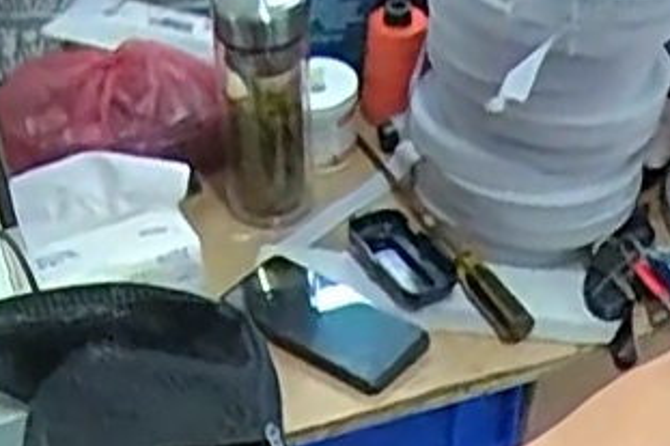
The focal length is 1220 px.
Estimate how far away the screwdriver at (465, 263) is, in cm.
106.2
